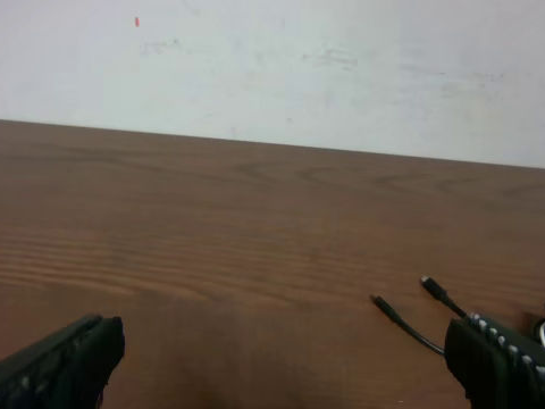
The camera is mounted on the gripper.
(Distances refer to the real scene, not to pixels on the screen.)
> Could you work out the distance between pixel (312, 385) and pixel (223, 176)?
Roughly 31.1 cm.
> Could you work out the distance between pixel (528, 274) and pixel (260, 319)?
Roughly 29.1 cm.
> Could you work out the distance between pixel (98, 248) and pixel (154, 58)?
Roughly 31.4 cm.
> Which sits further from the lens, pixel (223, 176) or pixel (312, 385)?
Pixel (223, 176).
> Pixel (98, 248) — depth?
Roughly 36.4 cm.
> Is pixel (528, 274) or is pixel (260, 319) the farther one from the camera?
Pixel (528, 274).
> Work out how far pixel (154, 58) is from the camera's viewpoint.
Roughly 54.5 cm.
